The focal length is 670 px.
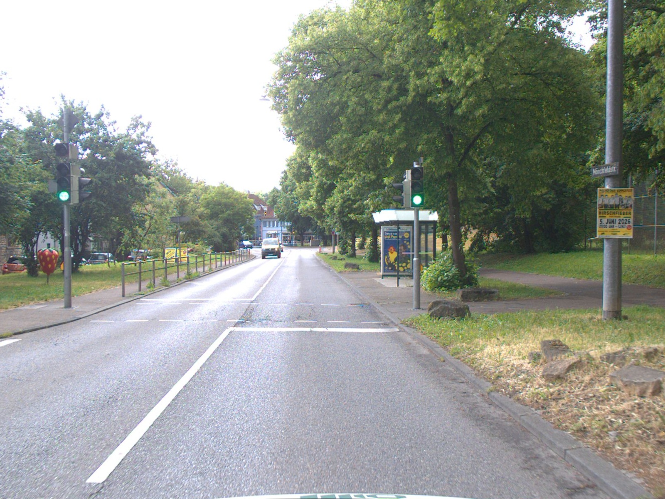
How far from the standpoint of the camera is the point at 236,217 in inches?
2923

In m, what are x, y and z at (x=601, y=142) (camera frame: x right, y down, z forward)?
(8.11, -3.09, 20.42)

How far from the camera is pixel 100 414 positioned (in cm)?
624

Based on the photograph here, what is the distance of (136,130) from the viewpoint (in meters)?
30.3

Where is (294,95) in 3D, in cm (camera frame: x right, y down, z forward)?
(-106, -402, 1840)

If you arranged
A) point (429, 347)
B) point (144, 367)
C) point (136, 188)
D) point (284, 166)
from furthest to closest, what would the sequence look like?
1. point (284, 166)
2. point (136, 188)
3. point (429, 347)
4. point (144, 367)

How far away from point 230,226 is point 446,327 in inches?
2506

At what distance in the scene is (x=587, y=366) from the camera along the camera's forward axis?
6.53 meters

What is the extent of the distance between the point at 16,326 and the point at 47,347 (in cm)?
243

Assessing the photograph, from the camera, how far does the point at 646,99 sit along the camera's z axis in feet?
49.9

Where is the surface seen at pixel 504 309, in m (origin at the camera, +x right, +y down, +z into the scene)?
(3.91, 1.29, 15.32)

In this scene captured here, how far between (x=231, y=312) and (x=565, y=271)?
1741cm

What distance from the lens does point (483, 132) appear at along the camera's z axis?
21.7 metres

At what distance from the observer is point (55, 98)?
2929 cm

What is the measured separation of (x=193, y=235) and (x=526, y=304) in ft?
116

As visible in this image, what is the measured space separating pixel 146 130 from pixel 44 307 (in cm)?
1618

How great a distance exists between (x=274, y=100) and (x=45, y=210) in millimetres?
11641

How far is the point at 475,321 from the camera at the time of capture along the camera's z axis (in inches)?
511

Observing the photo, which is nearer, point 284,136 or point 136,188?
point 284,136

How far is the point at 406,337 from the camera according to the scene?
11.7 metres

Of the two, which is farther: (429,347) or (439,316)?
(439,316)

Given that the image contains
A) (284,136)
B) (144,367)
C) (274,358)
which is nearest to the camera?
(144,367)

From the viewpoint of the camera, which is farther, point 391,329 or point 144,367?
point 391,329
